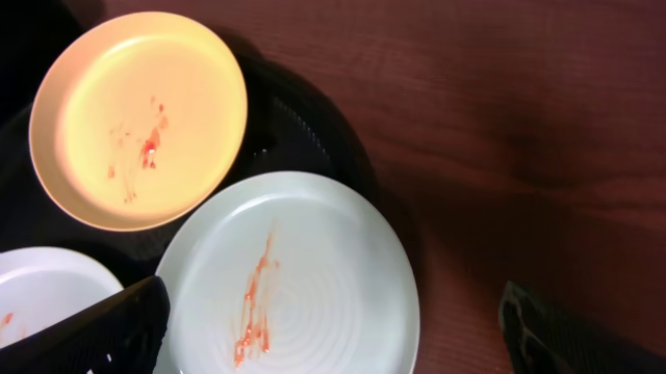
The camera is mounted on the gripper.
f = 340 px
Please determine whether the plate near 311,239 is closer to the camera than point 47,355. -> no
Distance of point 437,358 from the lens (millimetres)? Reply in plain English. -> The range from the camera to point 437,358 is 229mm.
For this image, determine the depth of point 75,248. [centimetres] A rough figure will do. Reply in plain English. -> Along the camera's viewing axis, point 75,248 is 28cm out.
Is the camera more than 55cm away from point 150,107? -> no
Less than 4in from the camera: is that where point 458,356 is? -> no
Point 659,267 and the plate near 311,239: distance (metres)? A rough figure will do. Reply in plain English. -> The Euclidean distance from point 659,267 to the plate near 311,239 measures 0.24m.
